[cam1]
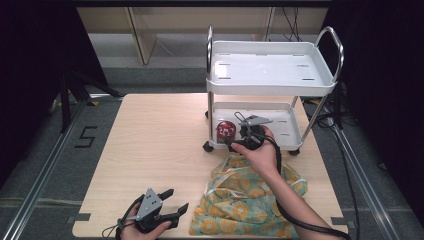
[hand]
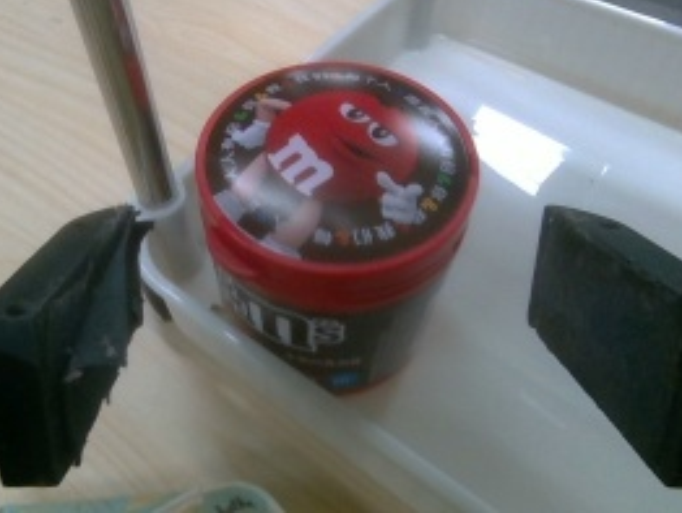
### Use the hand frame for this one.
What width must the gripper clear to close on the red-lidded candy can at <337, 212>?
63 mm

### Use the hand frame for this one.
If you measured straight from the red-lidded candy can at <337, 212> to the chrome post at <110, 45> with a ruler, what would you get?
62 mm

